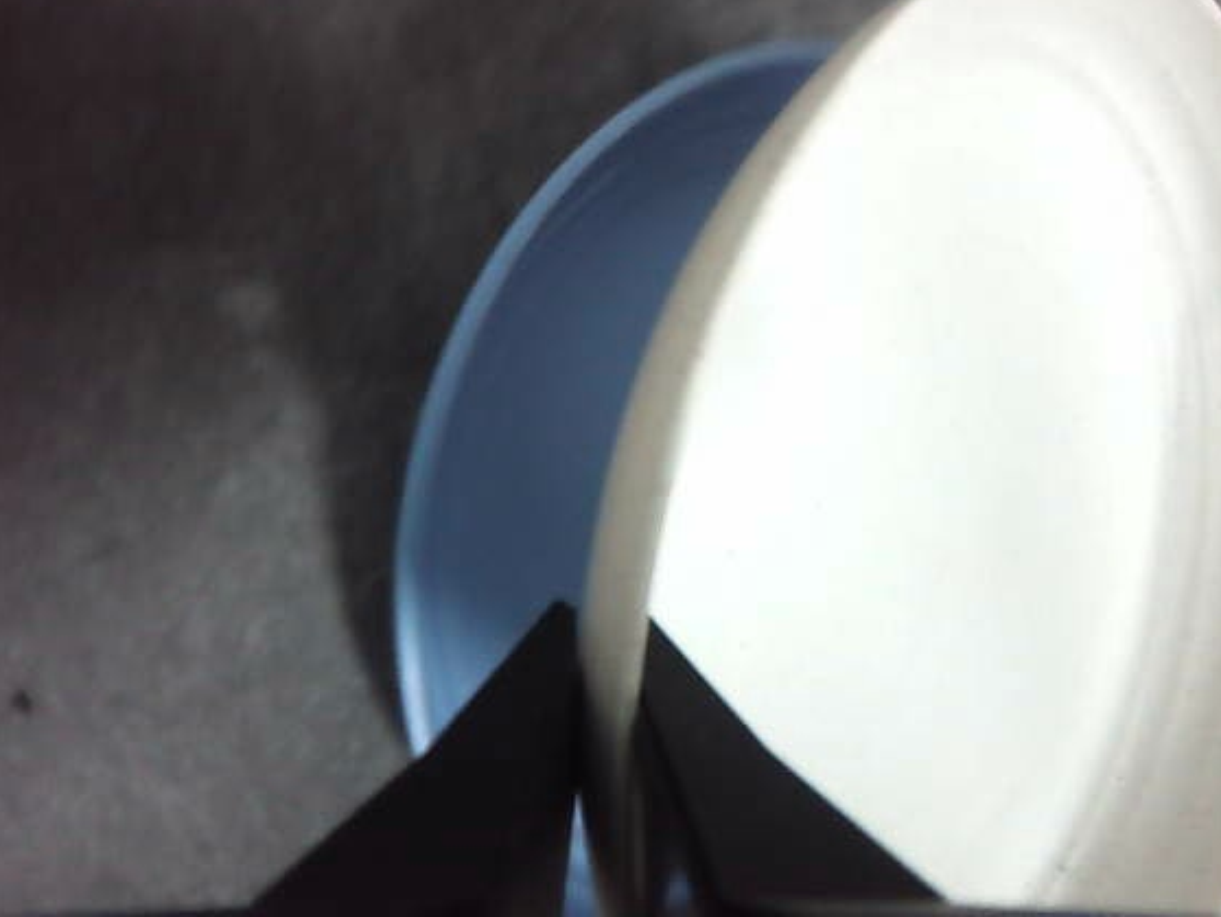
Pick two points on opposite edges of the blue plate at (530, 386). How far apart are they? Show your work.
Physical size ~ 12.4 cm
Edge pixels: (405, 708), (695, 68)
Size in pixels = sqrt((695 - 405)**2 + (708 - 68)**2) = 703 px
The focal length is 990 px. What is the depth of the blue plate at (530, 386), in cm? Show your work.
Distance from the camera = focal length * physical size / size in pixels = 990 * 12.4 / 703 = 17.5 cm
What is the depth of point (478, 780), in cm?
8.3
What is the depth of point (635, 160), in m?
0.185
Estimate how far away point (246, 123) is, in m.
0.166
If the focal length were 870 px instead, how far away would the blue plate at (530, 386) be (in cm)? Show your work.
Distance from the camera = focal length * physical size / size in pixels = 870 * 12.4 / 703 = 15.3 cm
